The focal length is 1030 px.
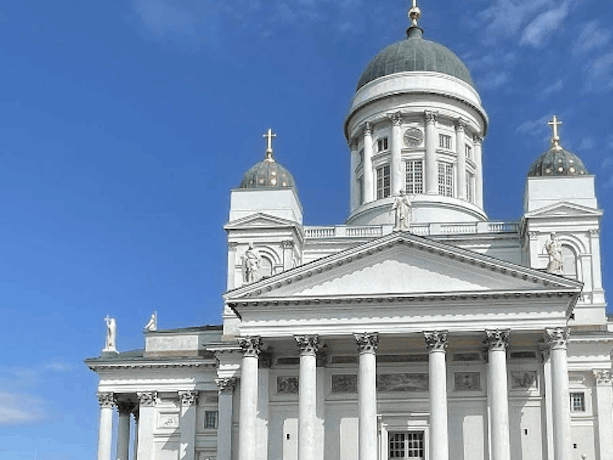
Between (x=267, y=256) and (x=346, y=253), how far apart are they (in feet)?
36.7

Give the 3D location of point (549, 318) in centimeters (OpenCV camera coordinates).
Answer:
(914, 334, 3830)

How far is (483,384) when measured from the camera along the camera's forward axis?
4192cm

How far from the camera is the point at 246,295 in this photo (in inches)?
1583

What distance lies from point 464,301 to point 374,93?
1944 centimetres

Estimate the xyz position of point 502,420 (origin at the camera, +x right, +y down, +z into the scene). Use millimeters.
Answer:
(7203, 6991, 37446)

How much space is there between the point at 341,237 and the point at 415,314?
12476mm

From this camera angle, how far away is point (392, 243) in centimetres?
3965

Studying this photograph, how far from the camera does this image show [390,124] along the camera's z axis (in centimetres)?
5469

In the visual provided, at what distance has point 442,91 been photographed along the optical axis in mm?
53896

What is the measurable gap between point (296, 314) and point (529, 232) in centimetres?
1393

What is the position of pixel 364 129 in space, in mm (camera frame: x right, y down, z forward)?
(3176, -5463, 55916)

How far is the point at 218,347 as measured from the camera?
45.7m

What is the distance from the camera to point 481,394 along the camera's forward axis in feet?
137

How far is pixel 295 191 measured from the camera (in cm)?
5279

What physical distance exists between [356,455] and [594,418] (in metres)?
10.2

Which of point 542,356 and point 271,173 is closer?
point 542,356

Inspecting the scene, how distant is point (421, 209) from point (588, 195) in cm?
827

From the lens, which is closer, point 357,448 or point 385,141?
point 357,448

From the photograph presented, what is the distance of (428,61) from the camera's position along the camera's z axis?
5531 centimetres

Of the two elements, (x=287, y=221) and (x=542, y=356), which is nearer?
(x=542, y=356)
